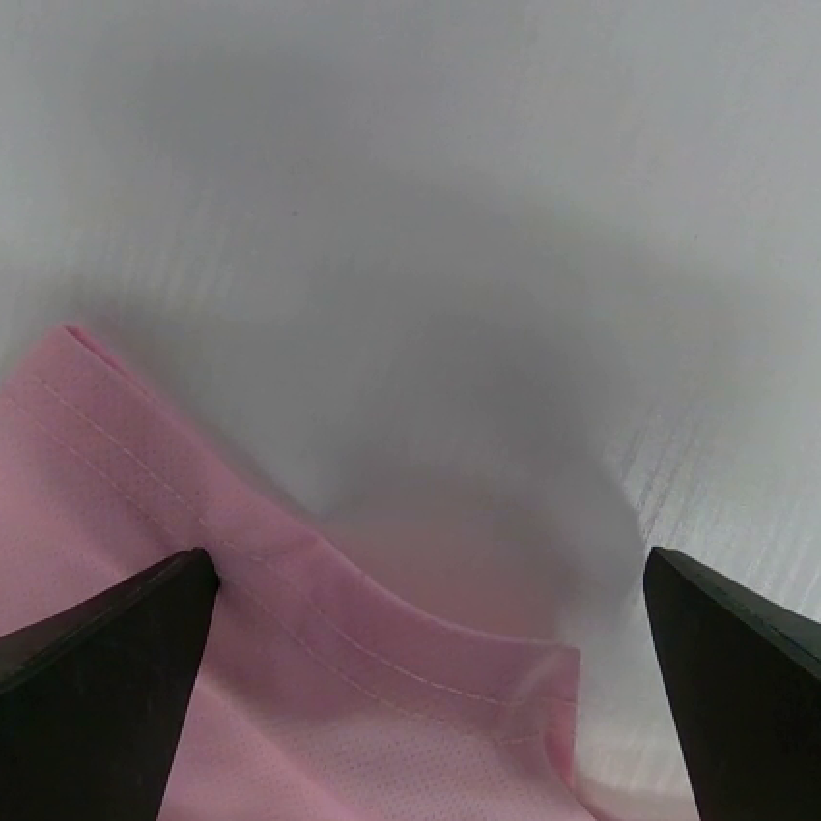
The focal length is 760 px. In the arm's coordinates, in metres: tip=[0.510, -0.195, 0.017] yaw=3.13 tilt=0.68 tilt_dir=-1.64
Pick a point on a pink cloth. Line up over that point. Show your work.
Pink cloth: pixel (373, 771)
Spot straight below the gripper: (426, 558)
Offset right in the picture ≈ -0.011 m
Offset up in the picture ≈ -0.047 m
Picture right, in the arm's axes = (cos(yaw), sin(yaw)) = (cos(3.13), sin(3.13)) = (-1.000, 0.012)
Picture up, in the arm's axes = (-sin(yaw), cos(yaw)) = (-0.012, -1.000)
Move = offset right × picture right + offset up × picture up = -0.011 × (-1.000, 0.012) + (-0.047) × (-0.012, -1.000) = (0.012, 0.047) m
New position = tip + move = (0.510, -0.195) + (0.012, 0.047) = (0.522, -0.148) m
Distance to move = √(0.012² + 0.047²) = 0.049 m
Lined up to begin with (within 0.02 m)? 0.049 ≥ 0.02, so no
